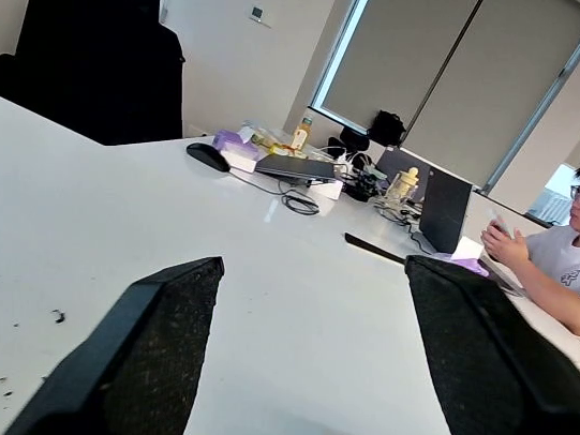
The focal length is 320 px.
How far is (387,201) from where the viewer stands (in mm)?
1283

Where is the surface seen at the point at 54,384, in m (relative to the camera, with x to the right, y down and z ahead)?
(-0.035, 0.025, 0.048)

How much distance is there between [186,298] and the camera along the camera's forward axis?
0.250ft

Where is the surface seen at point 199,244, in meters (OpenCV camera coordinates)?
(-0.113, 0.035, 0.413)

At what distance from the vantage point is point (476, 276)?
7.1 centimetres

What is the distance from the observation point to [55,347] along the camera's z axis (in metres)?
0.216

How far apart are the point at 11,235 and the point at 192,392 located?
0.307 metres

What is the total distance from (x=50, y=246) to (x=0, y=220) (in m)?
0.052

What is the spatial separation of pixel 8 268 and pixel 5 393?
11.6 cm

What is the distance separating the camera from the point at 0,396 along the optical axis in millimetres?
177

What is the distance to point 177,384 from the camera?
0.070 meters

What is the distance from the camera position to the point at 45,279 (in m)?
0.264

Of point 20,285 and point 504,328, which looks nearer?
point 504,328

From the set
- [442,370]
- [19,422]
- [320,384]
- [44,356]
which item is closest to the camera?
[19,422]

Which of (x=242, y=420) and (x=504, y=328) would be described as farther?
(x=242, y=420)

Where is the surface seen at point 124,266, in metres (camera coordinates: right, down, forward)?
(-0.158, 0.047, 0.317)

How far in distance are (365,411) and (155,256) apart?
0.258 m

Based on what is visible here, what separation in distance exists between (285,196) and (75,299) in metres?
0.565

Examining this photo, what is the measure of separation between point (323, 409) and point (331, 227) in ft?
1.645

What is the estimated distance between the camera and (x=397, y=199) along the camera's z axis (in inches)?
50.34

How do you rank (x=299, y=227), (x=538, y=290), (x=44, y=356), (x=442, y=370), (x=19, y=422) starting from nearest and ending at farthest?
(x=19, y=422) → (x=442, y=370) → (x=44, y=356) → (x=299, y=227) → (x=538, y=290)

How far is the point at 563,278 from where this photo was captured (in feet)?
3.230

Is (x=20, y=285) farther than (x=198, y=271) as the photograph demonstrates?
Yes
